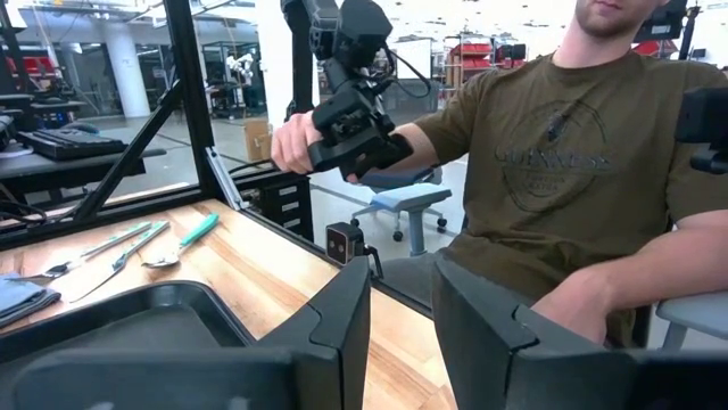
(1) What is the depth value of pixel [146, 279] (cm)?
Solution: 45.6 centimeters
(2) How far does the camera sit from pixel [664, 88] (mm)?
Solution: 451 millimeters
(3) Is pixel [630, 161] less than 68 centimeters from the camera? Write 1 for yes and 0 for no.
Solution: 1
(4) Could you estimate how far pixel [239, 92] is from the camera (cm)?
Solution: 423.6 centimeters
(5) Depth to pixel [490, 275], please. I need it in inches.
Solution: 21.8 inches
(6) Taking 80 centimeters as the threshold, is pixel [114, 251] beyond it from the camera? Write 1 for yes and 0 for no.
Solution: 0
